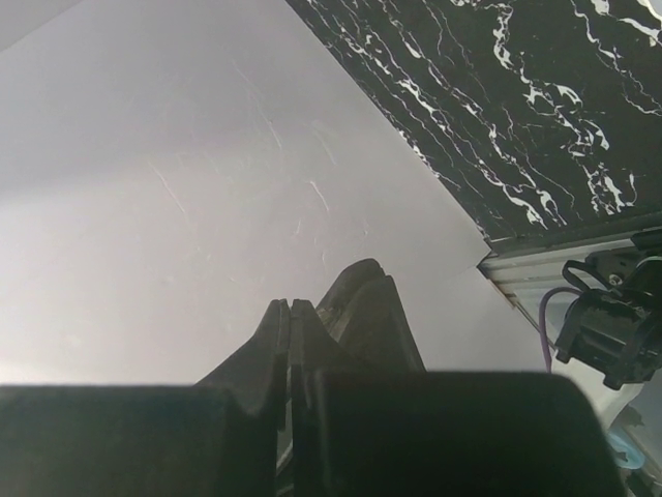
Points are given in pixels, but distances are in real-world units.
- Euclidean distance pixel x=370, y=357 to pixel x=429, y=350: 61 centimeters.
- pixel x=502, y=437 camera depth: 3 centimeters.
- pixel x=270, y=159 depth from viewpoint: 72 centimeters.
- pixel x=151, y=216 camera depth: 67 centimeters.
